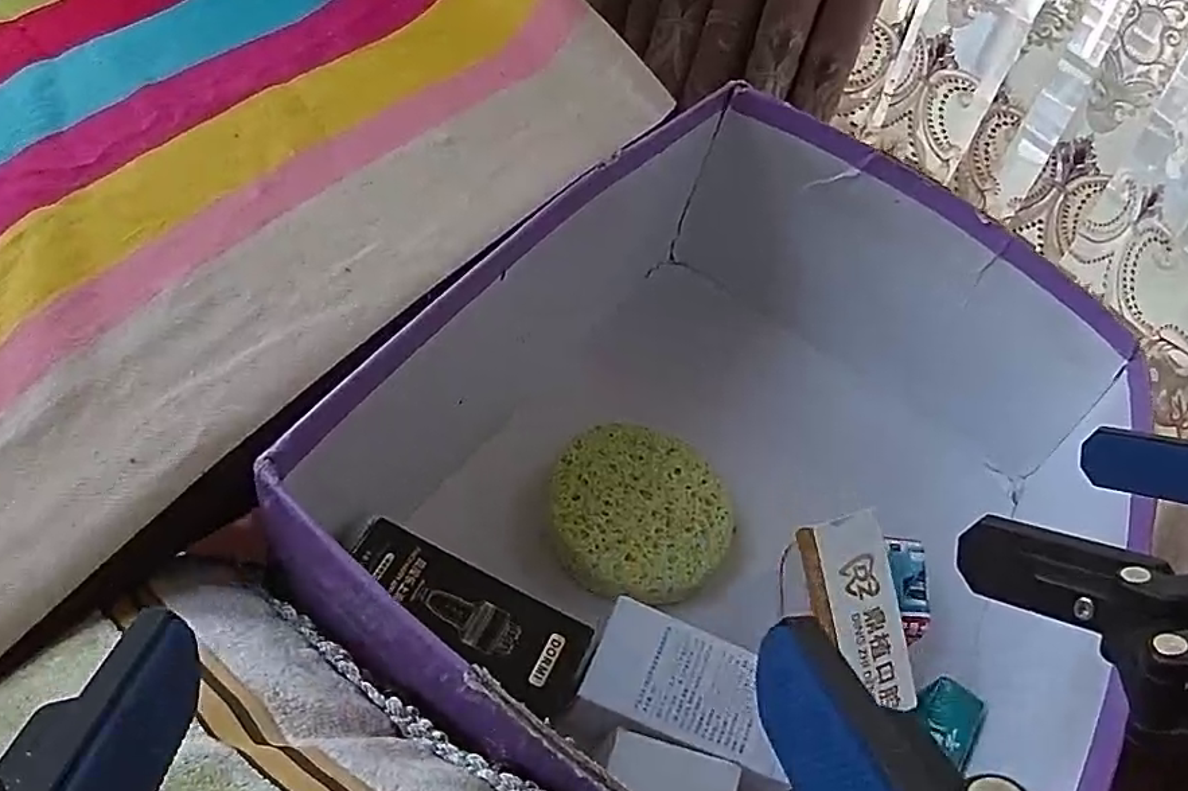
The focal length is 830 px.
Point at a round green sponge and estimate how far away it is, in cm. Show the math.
Position in the image: (641, 518)
Endpoints: (549, 496), (732, 531)
Size in the image = √((732 − 549)² + (531 − 496)²) = 186 px
Actual size ≈ 7.6 cm
Depth = focal length × actual size / size in the image = 830 × 7.6 / 186 = 33.9 cm
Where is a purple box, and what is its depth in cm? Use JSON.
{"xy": [754, 287], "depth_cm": 41.8}
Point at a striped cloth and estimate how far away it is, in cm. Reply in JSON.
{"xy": [6, 117], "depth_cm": 29.3}
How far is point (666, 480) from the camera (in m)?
0.332
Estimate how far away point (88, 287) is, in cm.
23.7
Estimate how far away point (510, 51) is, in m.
0.359
